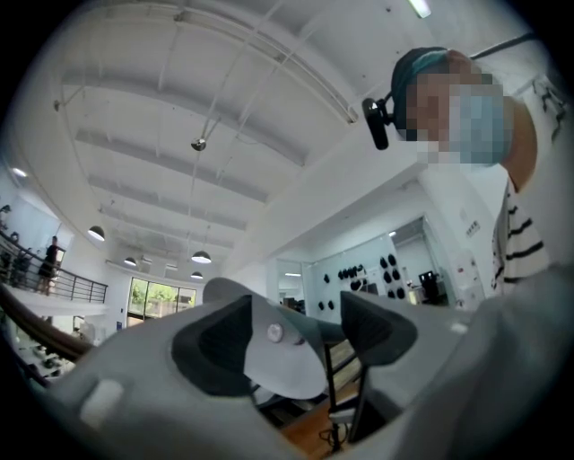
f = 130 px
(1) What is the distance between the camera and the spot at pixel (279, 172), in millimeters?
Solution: About 3018 millimeters.
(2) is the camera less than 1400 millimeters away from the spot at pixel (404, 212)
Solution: No
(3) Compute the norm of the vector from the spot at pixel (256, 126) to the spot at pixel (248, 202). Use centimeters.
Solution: Roughly 212.8 centimeters in a straight line.
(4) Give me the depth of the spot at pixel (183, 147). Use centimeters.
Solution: Depth: 210.1 centimeters.
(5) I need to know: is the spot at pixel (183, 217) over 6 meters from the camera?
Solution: No
